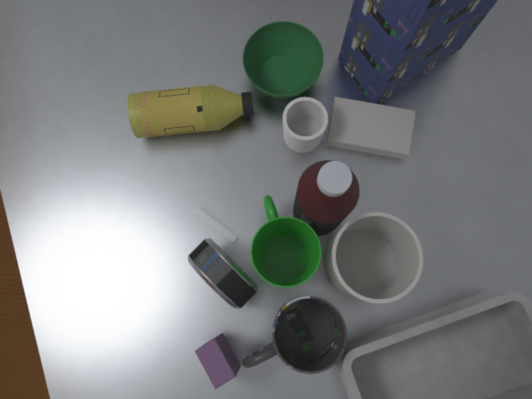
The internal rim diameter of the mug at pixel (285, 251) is 7 centimetres.
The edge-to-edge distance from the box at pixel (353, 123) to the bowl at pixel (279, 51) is 3 centimetres.
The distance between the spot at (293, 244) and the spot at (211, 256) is 12 centimetres.
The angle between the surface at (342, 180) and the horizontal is 0°.
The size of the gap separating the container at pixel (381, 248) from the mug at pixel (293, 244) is 1 centimetre.
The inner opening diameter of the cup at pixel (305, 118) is 5 centimetres.
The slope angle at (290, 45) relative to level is 56°.
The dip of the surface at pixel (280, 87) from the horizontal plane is 0°.
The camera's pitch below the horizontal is 78°.
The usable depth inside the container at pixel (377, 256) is 9 centimetres.
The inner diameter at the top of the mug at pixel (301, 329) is 7 centimetres.
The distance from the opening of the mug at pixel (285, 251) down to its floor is 9 centimetres.
